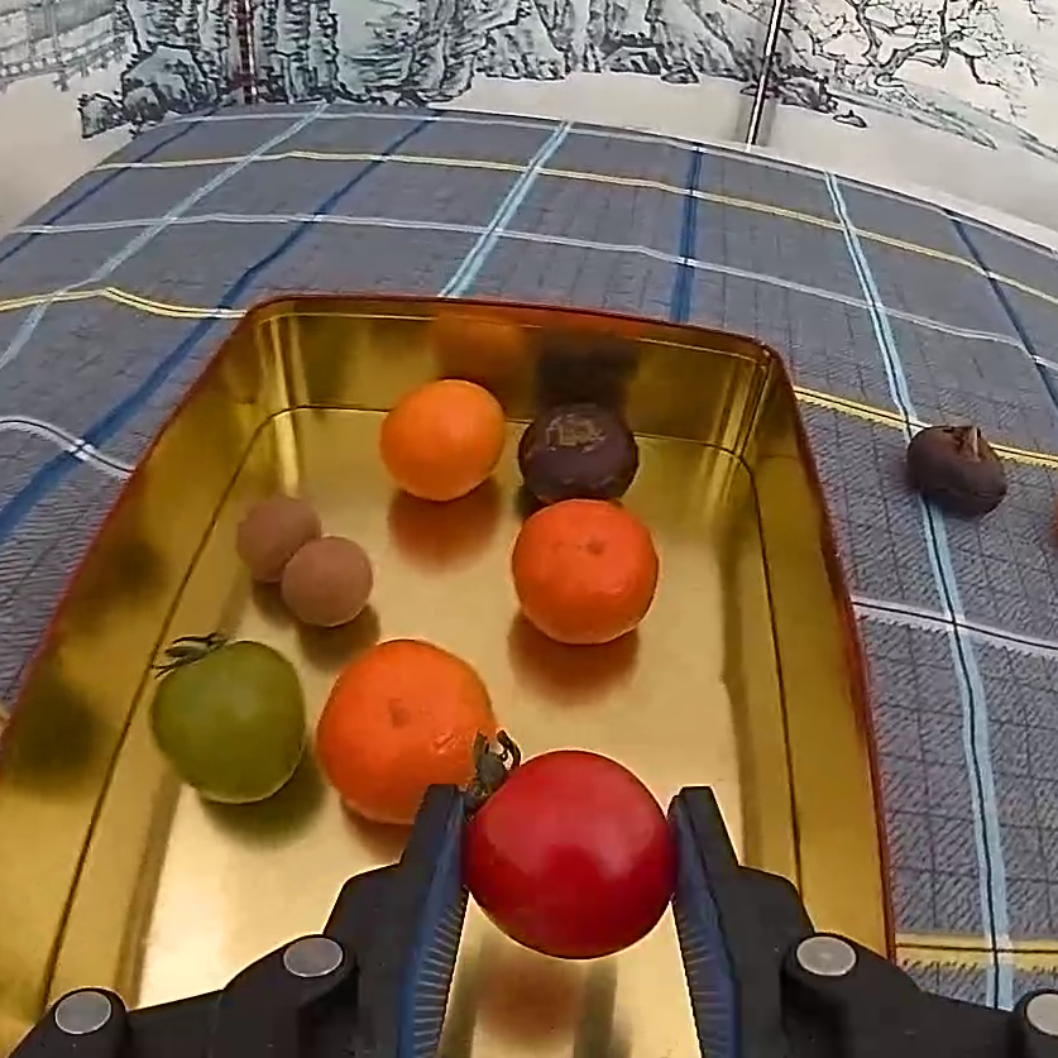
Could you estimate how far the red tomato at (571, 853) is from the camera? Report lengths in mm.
~99 millimetres

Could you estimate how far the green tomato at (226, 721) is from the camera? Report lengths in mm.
~158 millimetres

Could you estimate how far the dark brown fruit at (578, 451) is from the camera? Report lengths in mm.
~234 millimetres

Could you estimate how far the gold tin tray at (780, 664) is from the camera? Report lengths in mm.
~215 millimetres

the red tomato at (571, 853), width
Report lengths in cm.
~2.9 centimetres

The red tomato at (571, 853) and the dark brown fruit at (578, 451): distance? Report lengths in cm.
~15.7 centimetres

